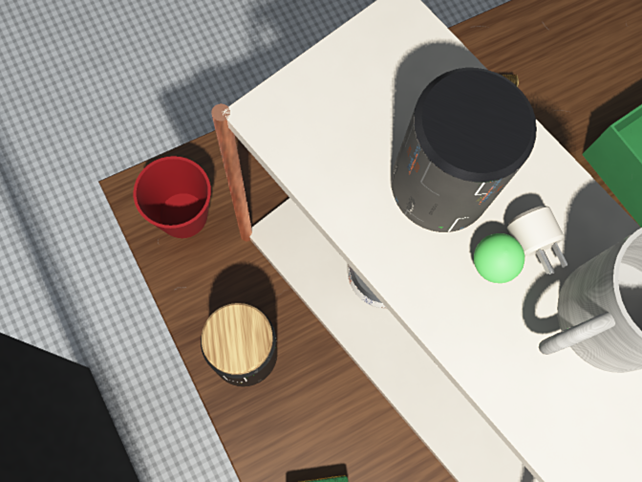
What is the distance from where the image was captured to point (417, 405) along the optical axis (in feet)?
2.574

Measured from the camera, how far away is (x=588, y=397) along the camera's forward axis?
488 mm

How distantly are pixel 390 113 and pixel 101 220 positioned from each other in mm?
1412

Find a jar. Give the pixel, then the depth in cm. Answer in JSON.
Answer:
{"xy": [240, 344], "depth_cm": 68.6}

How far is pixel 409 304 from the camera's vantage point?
501 millimetres

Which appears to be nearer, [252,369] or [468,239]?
[468,239]

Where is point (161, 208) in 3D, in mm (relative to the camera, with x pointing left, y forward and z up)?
(184, 845, 37)

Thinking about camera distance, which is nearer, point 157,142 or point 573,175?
point 573,175

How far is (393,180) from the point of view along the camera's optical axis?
20.11 inches

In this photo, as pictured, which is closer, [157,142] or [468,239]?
[468,239]

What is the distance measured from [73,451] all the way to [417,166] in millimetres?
1046

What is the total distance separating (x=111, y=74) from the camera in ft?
6.336

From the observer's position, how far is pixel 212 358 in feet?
2.238

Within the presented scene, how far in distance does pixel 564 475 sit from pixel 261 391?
395 millimetres

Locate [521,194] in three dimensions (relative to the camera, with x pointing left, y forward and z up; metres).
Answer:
(-0.148, 0.527, 0.034)

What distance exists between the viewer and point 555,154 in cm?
53.7

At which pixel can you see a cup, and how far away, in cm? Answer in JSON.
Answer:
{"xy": [174, 196], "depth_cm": 85.0}

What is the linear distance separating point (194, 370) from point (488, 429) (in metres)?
0.328

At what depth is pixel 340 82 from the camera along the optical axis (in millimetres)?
546
